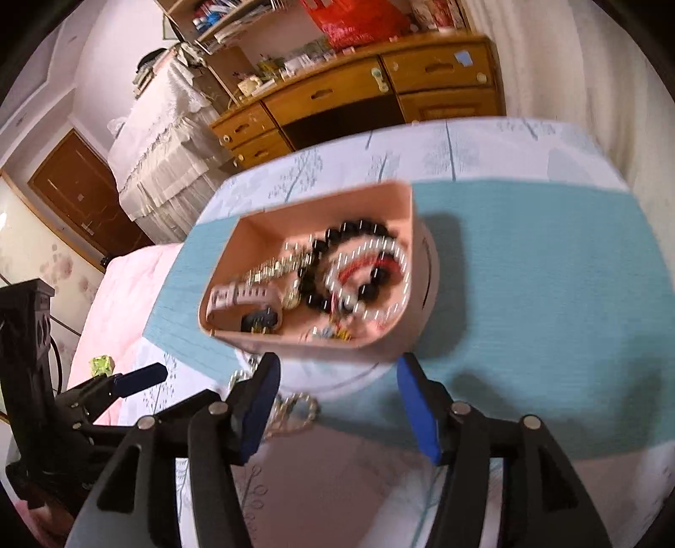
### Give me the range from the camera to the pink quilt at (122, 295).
The pink quilt at (122, 295) is at a depth of 85.9 centimetres.

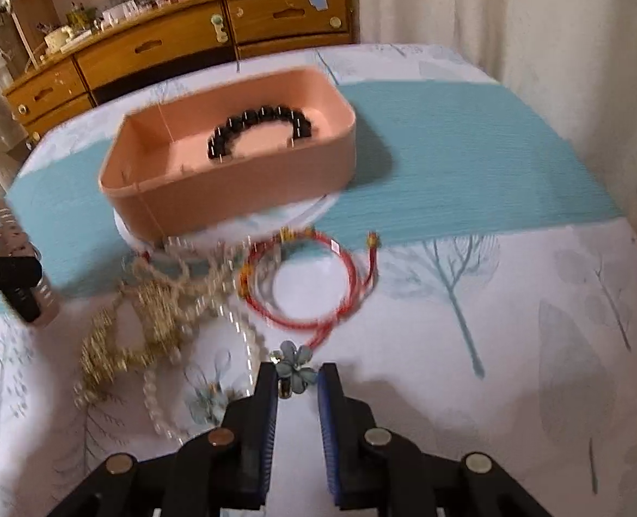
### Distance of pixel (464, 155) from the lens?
The camera is separated from pixel (464, 155) by 24.4 centimetres.

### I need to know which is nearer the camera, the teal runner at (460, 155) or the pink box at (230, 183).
Weighing the teal runner at (460, 155) against the pink box at (230, 183) for camera distance, the nearer is the pink box.

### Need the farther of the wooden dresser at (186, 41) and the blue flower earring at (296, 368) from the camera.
Comparing how far the wooden dresser at (186, 41) and the blue flower earring at (296, 368) are from the camera, the farther is the wooden dresser.

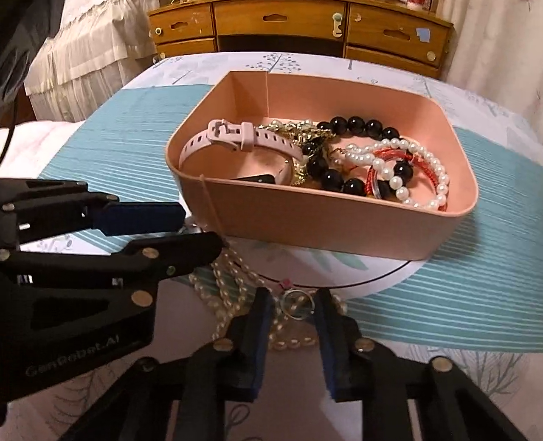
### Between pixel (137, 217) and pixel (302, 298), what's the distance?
The vector from pixel (137, 217) to pixel (302, 298) has a length of 10.0 centimetres.

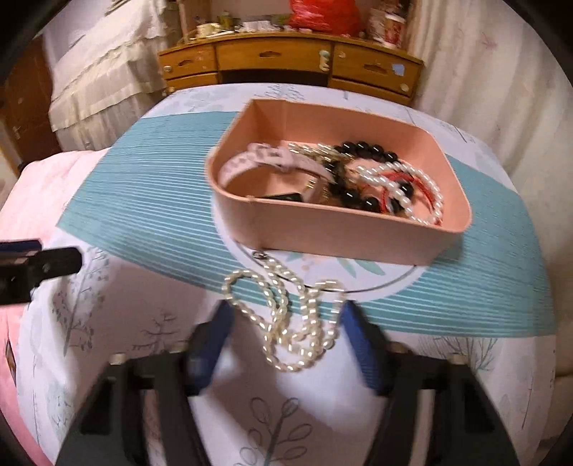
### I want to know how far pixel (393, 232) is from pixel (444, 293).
Pixel (444, 293) lies at a distance from pixel (393, 232) of about 7.3 centimetres.

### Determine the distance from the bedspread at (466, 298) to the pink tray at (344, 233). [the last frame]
The distance from the bedspread at (466, 298) to the pink tray at (344, 233) is 11.7 centimetres.

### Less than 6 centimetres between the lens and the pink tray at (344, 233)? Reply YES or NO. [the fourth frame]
NO.

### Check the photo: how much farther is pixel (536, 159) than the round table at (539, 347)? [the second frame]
The depth gap between the round table at (539, 347) and the farther pixel (536, 159) is 9.5 centimetres.

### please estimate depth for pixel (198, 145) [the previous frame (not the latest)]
The distance from the camera to pixel (198, 145) comes out to 12.3 centimetres.

